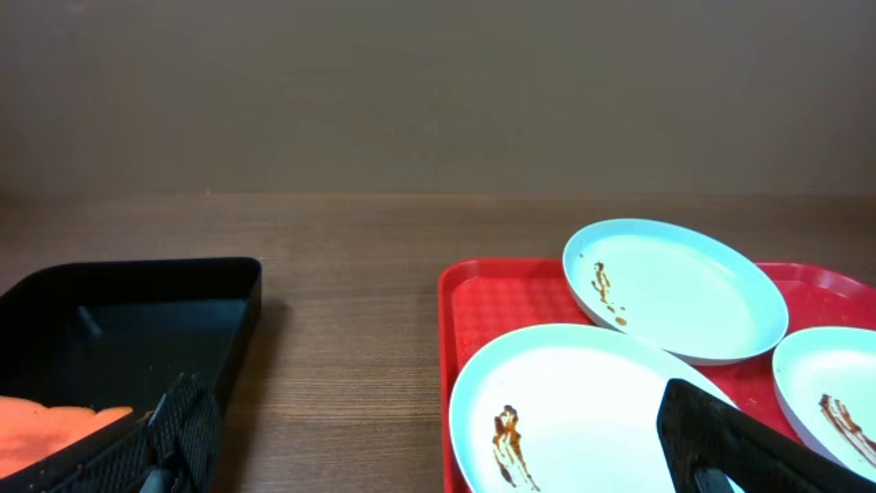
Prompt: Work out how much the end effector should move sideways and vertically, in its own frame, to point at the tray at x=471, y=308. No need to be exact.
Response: The gripper should go 3 cm right and 15 cm down.

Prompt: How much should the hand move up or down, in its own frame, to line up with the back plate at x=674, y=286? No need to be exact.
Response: You'd move 14 cm down.

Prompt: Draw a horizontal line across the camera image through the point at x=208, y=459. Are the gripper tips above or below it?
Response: The gripper tips appear above the point at x=208, y=459 in the camera image.

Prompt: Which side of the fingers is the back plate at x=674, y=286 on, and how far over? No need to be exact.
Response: 22 cm right.

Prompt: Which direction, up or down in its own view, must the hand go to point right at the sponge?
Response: Should be down.

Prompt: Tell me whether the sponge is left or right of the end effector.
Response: Should be left.

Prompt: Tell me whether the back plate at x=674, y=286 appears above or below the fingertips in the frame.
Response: In the frame, the back plate at x=674, y=286 is above the fingertips.

